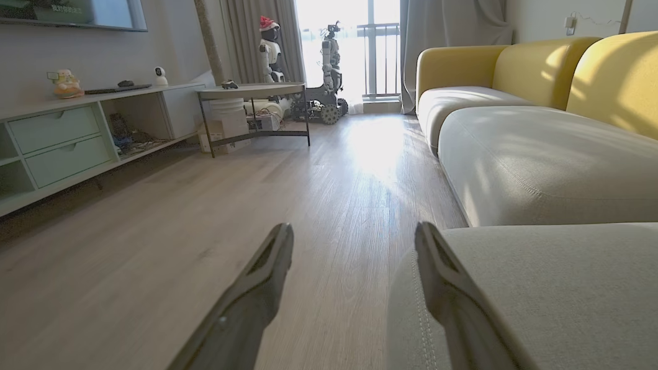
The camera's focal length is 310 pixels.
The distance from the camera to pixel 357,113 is 3.7 m.
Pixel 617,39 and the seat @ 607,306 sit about 1.4 m from each other.
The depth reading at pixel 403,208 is 1.3 m.
